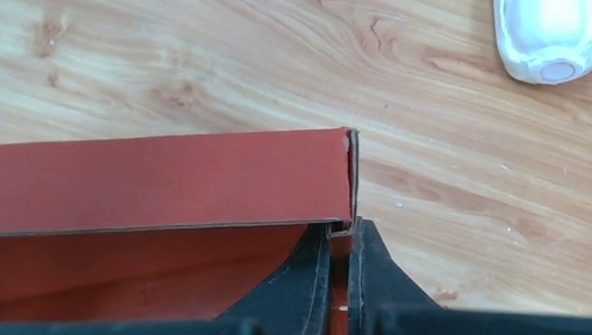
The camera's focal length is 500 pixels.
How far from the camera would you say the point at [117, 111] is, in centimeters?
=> 30.5
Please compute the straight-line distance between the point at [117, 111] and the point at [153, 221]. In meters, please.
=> 0.227
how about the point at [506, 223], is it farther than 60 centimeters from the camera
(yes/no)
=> No
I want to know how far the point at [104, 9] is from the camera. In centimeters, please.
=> 32.9
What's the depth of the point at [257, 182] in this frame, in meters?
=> 0.100
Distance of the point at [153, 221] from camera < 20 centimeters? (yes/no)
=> Yes
